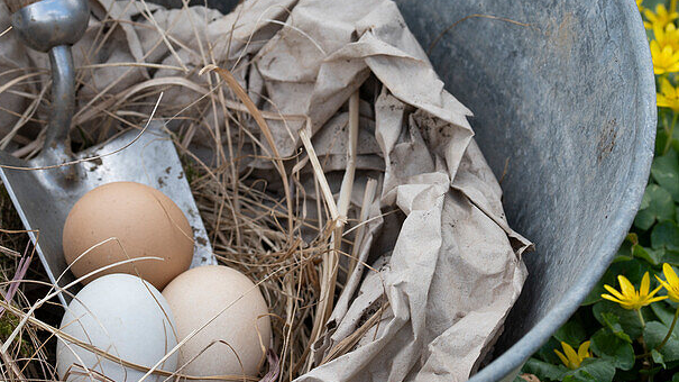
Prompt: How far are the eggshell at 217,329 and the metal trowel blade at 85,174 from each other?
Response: 11.4 centimeters.

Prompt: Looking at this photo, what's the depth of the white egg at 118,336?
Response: 64.0 centimeters.

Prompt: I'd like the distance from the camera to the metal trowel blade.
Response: 73.3 centimeters.

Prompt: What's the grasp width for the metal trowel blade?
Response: 7.4 centimeters.

